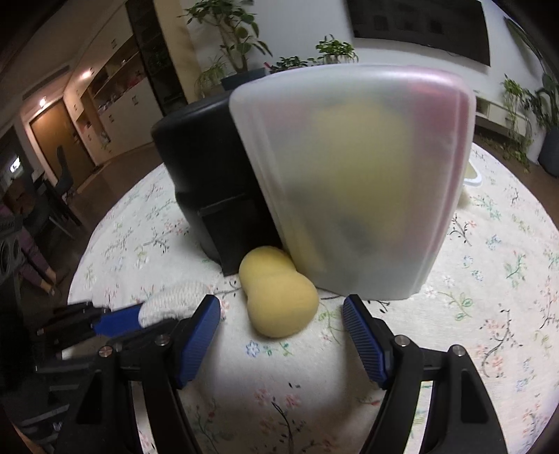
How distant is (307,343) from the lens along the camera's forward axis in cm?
11.5

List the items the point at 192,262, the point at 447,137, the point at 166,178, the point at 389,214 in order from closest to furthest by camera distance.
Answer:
the point at 447,137 → the point at 389,214 → the point at 192,262 → the point at 166,178

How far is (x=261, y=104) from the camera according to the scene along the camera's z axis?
63mm

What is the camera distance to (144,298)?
0.160 meters

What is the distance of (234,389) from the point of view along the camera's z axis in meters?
0.103

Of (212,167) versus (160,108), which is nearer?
(212,167)

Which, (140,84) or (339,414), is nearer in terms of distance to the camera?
(339,414)

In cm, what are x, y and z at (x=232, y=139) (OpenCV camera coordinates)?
(-2.6, -5.7, 10.6)

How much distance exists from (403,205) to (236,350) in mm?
121

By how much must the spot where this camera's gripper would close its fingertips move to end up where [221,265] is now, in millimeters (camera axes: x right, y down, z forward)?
(-44, -20, 23)

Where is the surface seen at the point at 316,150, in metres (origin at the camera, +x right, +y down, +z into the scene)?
(0.013, -0.032, 0.069)

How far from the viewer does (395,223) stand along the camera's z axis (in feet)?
0.257

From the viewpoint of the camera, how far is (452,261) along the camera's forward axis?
0.403 ft

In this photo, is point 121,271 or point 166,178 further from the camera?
point 166,178

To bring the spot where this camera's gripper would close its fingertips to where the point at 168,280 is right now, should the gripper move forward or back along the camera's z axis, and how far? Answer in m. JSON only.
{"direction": "forward", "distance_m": 0.038}

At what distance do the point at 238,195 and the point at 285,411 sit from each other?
12.7 centimetres

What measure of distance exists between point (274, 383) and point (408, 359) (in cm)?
7.5

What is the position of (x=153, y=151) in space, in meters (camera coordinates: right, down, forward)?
(-1.609, -1.162, 2.199)

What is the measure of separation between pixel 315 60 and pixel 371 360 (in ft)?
6.523

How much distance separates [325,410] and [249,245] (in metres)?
0.114

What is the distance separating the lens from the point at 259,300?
0.104 metres

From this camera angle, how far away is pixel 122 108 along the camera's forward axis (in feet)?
6.549

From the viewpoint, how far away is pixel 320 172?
7.5 cm

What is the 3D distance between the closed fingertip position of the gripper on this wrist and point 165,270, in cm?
11.7

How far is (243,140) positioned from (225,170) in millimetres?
37

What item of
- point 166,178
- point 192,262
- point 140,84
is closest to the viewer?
point 192,262

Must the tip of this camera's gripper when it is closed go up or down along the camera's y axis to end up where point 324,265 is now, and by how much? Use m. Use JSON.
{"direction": "up", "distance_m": 0.024}
